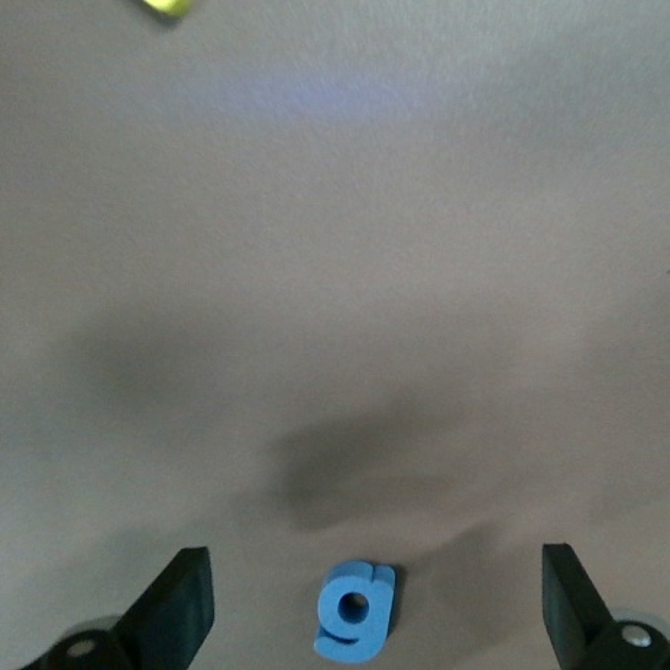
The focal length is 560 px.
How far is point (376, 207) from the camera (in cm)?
14.8
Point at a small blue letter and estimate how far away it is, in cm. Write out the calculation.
Pixel: (356, 599)
Edges: (346, 663), (361, 561)
Apparent size = sqrt((361 - 346)^2 + (663 - 561)^2) = 103 px
Physical size: about 3.4 cm
Distance from the camera = focal length * physical size / apparent size = 560 * 3.4 / 103 = 18.5 cm
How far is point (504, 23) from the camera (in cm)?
13.5
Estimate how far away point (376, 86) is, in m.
0.138
